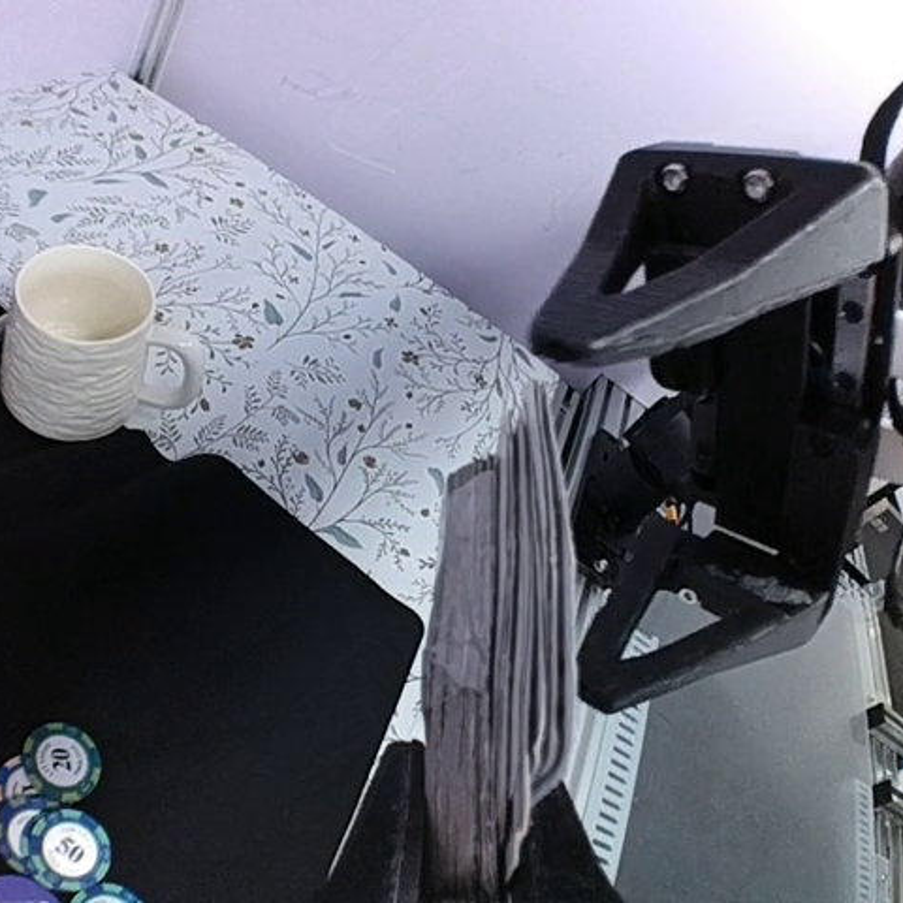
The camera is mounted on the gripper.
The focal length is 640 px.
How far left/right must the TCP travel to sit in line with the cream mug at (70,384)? left 226 millimetres
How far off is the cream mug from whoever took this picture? around 317 millimetres
